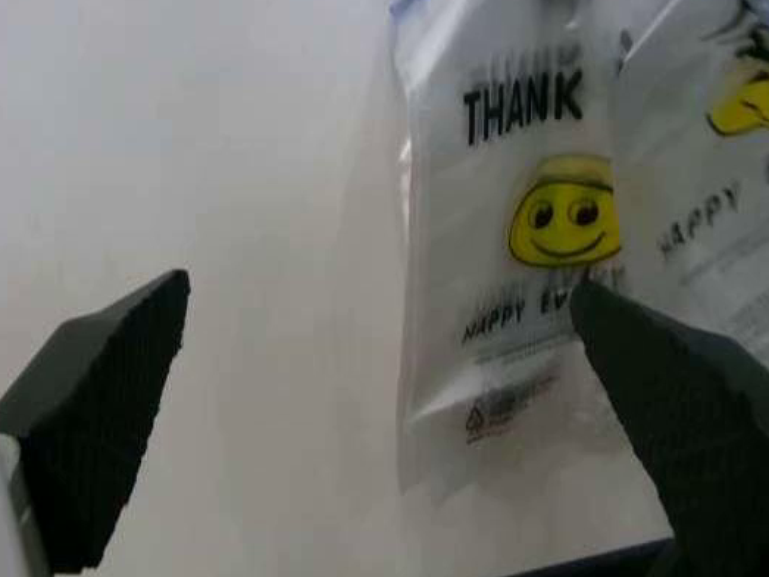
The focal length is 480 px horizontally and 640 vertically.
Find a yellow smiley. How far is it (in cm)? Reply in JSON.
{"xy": [563, 225], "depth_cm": 42.4}
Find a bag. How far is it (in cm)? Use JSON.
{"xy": [510, 47], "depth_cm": 37.7}
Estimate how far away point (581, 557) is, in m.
0.54
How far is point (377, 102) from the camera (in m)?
0.41
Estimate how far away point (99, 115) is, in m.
0.40
